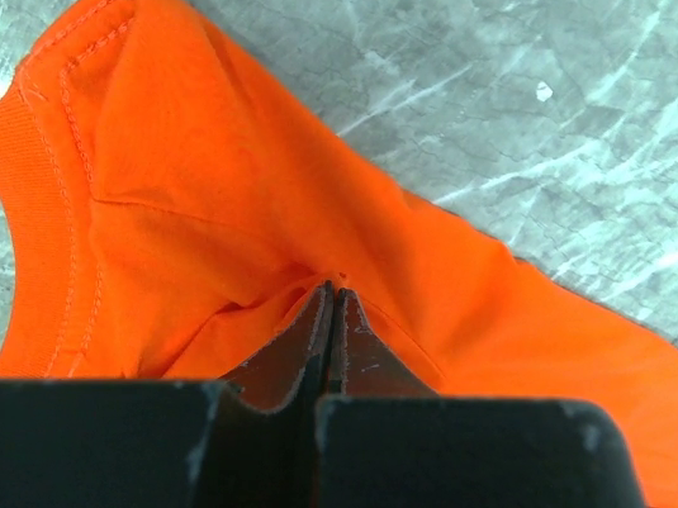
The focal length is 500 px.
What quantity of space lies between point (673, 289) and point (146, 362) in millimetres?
259

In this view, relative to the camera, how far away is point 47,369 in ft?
0.591

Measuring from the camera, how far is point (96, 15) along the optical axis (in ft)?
0.440

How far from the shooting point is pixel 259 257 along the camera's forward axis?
0.586 feet

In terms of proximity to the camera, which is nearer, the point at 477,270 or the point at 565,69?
the point at 565,69

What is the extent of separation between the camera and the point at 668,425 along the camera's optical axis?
0.297 m

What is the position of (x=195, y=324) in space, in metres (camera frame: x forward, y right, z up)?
(0.179, -0.051, -0.025)

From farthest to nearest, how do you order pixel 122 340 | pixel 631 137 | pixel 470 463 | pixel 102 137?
pixel 631 137
pixel 122 340
pixel 102 137
pixel 470 463

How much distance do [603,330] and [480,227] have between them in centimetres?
9.9

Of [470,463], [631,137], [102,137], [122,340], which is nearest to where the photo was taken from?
[470,463]

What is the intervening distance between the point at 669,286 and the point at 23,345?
0.974 ft

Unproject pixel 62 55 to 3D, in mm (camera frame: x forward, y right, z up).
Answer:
(136, -76, 55)

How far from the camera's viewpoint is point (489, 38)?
170mm

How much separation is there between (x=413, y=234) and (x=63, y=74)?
0.407 feet

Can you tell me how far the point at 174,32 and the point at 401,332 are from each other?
137 mm

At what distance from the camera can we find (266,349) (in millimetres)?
97

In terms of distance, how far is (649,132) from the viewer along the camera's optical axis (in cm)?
20.5

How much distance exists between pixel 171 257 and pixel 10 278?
0.181ft

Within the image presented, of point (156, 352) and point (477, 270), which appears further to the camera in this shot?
point (477, 270)

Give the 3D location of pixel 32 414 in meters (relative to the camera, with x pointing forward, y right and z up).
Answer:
(0.034, -0.020, -0.011)

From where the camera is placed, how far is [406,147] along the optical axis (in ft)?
0.596

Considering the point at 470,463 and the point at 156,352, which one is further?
the point at 156,352

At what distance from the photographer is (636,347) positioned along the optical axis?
261 millimetres
